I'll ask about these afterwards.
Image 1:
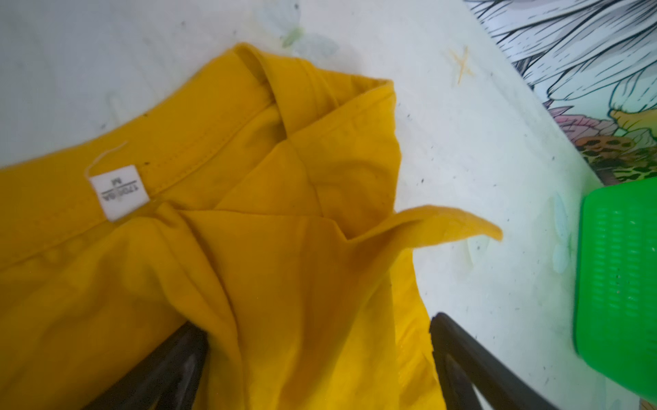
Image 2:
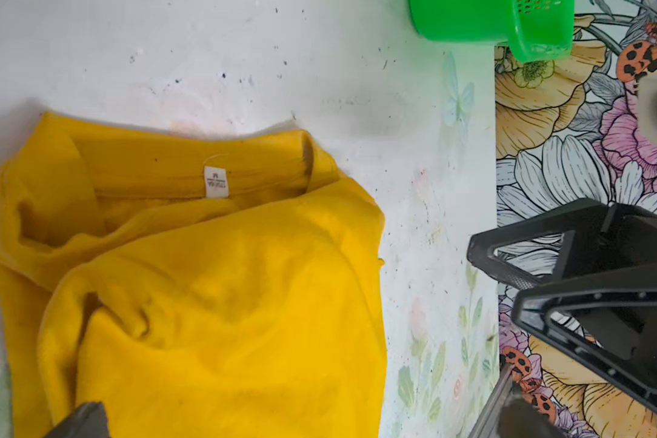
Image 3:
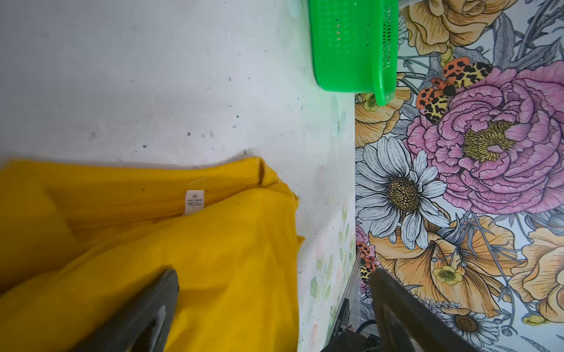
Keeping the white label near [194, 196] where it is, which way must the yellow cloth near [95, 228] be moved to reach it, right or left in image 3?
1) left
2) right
2)
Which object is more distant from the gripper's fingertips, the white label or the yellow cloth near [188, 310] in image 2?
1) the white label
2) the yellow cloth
1)
